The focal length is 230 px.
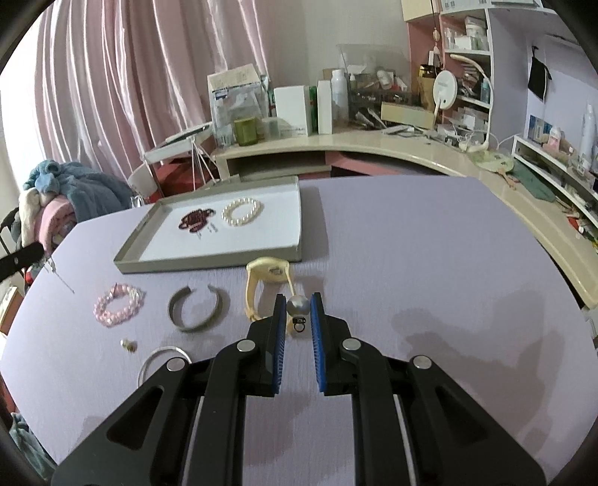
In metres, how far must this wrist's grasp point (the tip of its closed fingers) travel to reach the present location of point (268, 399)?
0.10

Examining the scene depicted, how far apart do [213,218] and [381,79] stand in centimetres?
94.3

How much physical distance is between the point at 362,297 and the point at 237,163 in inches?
26.85

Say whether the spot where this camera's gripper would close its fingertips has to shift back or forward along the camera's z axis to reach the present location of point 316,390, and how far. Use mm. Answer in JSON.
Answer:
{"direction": "forward", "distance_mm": 33}

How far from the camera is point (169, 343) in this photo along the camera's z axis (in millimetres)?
203

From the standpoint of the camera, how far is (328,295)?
236 millimetres

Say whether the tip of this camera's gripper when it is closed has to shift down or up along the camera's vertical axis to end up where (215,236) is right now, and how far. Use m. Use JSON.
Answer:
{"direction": "up", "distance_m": 0.046}

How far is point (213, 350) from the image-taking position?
197 millimetres

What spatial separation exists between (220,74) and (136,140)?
22.01 inches

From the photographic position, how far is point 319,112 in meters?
0.71

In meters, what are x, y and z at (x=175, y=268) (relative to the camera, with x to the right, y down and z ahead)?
(-0.168, 0.035, 0.281)

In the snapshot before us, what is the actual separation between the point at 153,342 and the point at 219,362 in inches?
8.07

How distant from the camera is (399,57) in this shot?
756mm

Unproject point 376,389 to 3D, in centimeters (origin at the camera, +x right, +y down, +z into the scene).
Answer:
(2.3, 4.3, 5.5)

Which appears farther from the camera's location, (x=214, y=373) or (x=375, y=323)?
(x=375, y=323)

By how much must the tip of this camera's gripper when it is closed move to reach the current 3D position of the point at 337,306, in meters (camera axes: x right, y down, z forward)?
(0.038, 0.028, 0.095)

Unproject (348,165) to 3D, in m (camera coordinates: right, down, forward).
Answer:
(0.160, -0.252, 0.706)

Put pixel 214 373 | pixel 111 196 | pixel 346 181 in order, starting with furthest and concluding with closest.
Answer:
pixel 111 196
pixel 346 181
pixel 214 373

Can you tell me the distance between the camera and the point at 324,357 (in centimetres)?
7.5

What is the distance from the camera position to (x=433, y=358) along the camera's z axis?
0.16m

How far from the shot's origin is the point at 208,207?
41.1 centimetres

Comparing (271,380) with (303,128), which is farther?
(303,128)

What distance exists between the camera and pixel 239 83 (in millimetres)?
707

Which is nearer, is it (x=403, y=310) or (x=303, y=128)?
(x=403, y=310)

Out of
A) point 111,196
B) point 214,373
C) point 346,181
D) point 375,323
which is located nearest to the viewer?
point 214,373

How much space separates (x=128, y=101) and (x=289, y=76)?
792 mm

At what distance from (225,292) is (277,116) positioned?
0.69 metres
